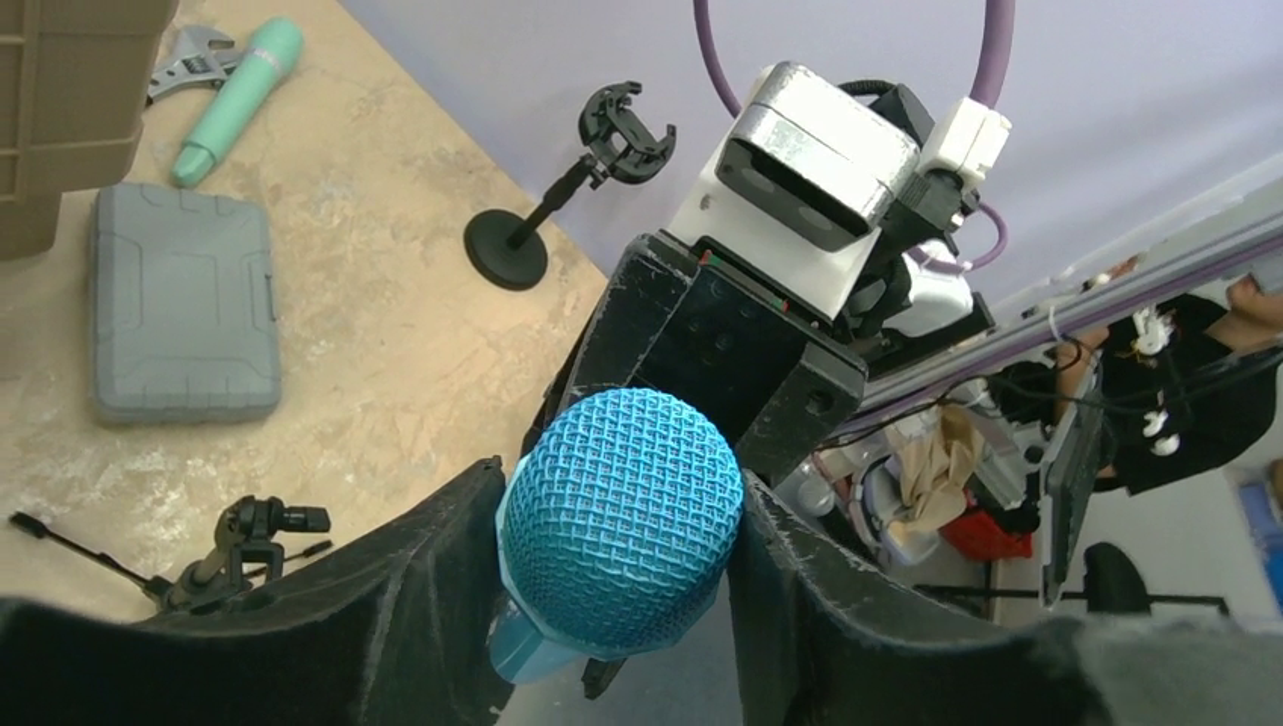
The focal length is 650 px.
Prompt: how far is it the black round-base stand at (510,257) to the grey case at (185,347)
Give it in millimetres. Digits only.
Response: 369

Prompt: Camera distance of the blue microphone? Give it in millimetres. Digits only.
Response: 110

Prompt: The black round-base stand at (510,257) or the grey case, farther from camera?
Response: black round-base stand

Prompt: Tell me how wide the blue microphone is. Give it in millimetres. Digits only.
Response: 43

